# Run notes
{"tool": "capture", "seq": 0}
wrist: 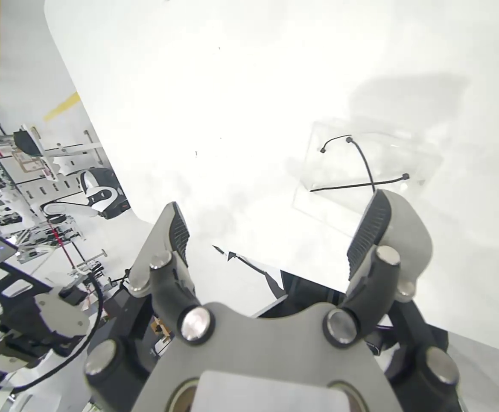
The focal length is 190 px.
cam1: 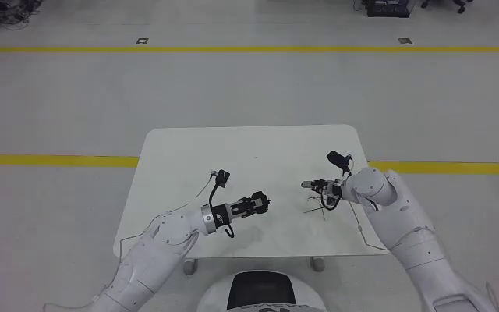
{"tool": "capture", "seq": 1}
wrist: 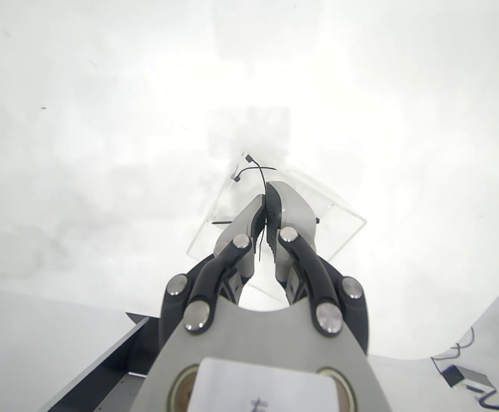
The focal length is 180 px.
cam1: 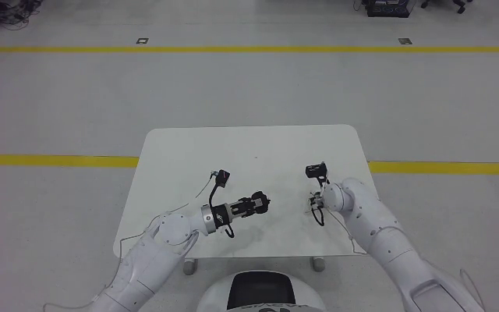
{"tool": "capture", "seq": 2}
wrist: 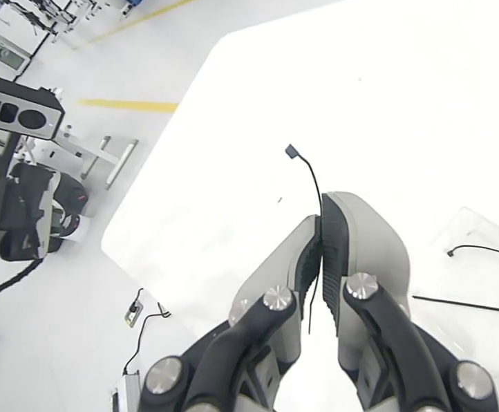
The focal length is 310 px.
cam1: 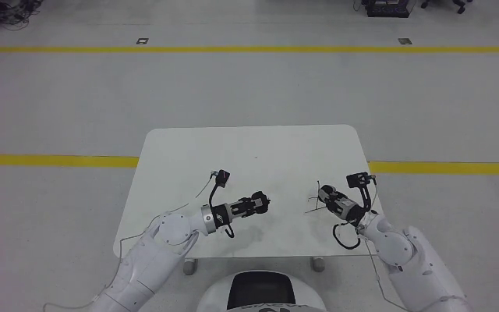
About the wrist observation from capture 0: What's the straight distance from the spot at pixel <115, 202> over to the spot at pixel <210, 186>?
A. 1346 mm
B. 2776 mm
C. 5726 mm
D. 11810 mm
B
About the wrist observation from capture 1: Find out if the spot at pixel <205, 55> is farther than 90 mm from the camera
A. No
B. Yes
B
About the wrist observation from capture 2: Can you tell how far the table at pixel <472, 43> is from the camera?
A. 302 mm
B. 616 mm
A
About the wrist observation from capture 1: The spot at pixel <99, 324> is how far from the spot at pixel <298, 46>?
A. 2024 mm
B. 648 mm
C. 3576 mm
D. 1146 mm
A
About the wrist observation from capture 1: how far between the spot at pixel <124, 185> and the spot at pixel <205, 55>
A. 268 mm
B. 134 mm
B
